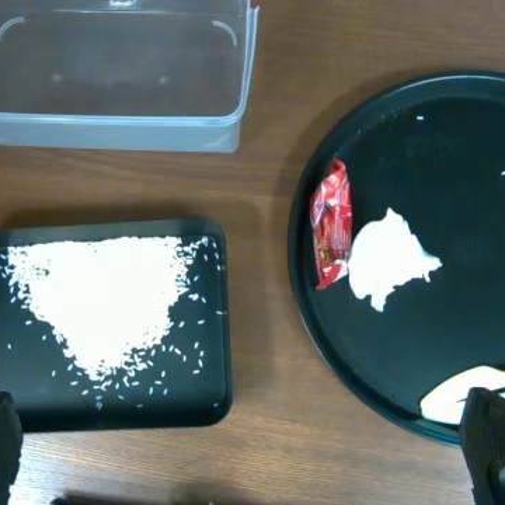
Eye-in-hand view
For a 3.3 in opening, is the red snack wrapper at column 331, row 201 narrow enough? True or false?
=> True.
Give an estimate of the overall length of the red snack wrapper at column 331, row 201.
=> 4.0 in.
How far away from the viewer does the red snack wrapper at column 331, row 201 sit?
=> 16.6 in.
